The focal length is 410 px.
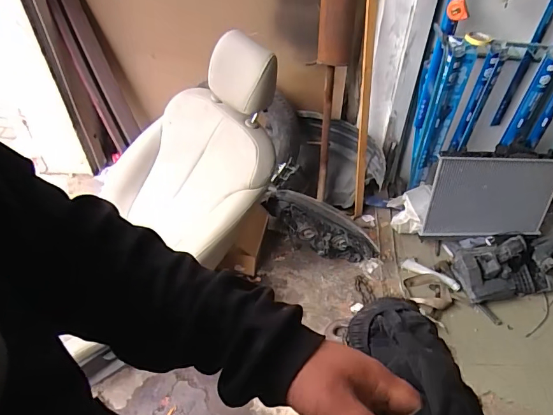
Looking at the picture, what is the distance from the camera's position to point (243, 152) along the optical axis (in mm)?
1400

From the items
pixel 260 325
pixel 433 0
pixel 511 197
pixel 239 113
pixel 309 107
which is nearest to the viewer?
pixel 260 325

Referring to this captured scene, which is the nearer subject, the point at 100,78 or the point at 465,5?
the point at 465,5

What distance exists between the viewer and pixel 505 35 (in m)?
1.549

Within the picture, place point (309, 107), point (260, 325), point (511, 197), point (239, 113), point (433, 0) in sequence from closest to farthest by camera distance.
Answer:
point (260, 325)
point (239, 113)
point (433, 0)
point (511, 197)
point (309, 107)

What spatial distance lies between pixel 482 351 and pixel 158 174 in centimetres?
140.1

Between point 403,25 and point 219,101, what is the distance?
2.649ft

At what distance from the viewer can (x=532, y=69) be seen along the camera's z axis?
1.610 meters

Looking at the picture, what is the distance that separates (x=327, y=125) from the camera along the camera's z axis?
77.98 inches

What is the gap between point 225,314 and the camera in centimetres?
34.3

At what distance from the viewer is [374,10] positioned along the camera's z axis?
1636mm

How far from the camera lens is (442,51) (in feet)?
5.096

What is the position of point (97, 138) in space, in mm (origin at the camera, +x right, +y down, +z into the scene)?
(-835, -320, 2083)

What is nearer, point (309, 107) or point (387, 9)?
point (387, 9)

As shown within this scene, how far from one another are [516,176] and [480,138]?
27.8cm

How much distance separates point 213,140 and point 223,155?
0.187 feet

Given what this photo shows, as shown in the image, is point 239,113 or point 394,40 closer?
point 239,113

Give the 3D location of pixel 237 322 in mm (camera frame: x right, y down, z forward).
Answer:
(-30, 94, 336)

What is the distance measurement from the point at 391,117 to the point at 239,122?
2.712 feet

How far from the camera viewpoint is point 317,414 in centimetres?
30.8

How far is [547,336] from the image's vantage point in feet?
5.096

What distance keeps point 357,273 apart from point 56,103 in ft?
4.937

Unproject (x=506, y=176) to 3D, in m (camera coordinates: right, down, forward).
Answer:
(1.004, -0.133, 1.708)
